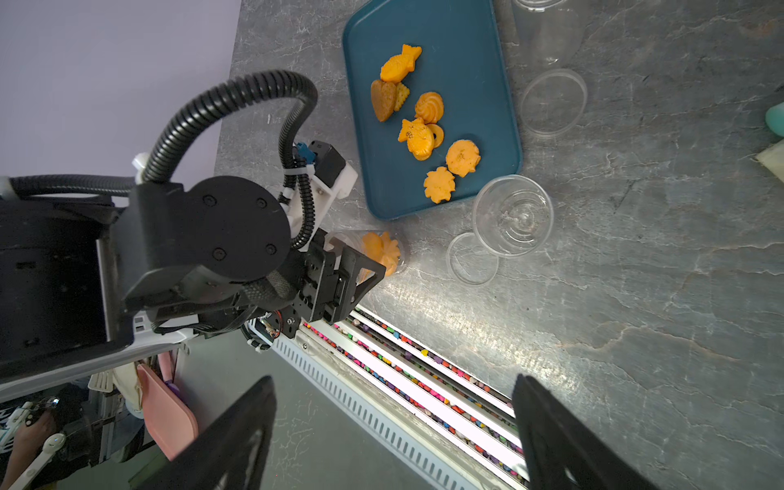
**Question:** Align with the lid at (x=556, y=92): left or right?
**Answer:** right

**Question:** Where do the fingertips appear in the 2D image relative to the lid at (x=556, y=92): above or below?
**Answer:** below

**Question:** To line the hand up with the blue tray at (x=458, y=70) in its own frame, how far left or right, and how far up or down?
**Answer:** 80 millimeters right; 110 millimeters up

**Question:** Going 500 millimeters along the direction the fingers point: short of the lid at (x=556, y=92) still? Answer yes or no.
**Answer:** no

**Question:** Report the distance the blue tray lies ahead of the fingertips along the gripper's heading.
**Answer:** roughly 348 millimeters

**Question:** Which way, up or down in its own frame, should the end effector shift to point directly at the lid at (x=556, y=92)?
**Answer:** up

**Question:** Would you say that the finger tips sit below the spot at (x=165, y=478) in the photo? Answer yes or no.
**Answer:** no

